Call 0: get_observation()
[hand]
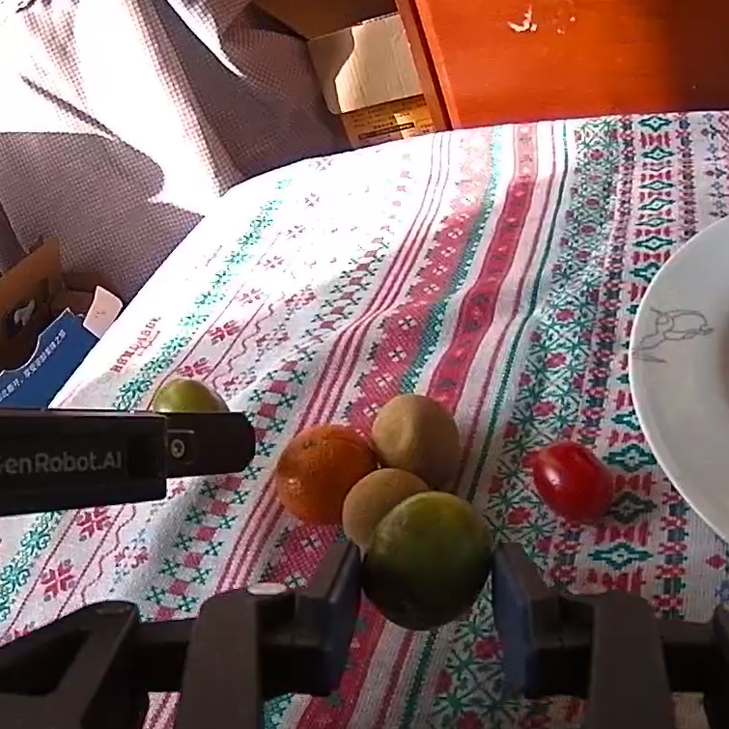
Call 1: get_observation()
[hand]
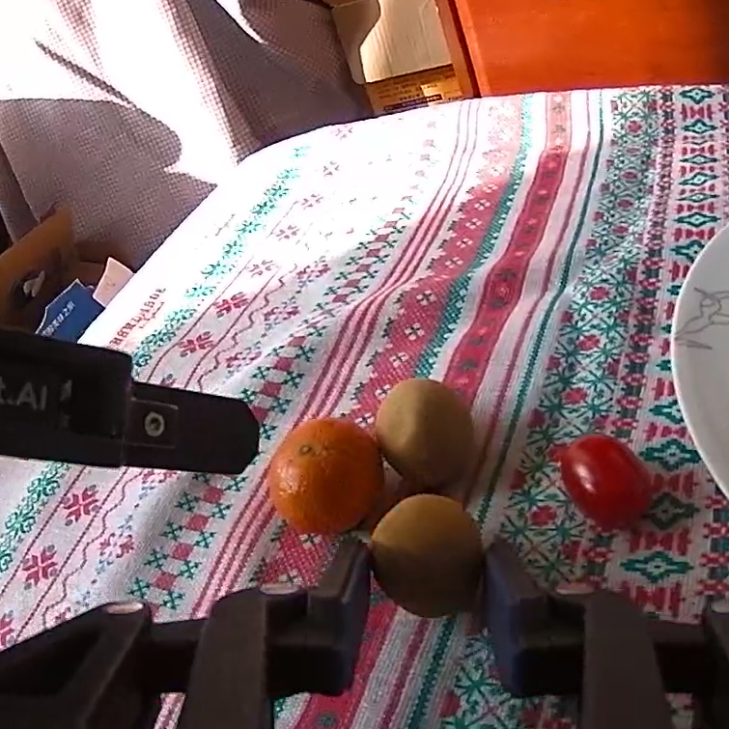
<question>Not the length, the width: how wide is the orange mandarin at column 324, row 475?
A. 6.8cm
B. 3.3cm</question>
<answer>B</answer>
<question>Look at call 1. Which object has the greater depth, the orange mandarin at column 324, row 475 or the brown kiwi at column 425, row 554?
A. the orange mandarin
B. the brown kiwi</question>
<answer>A</answer>
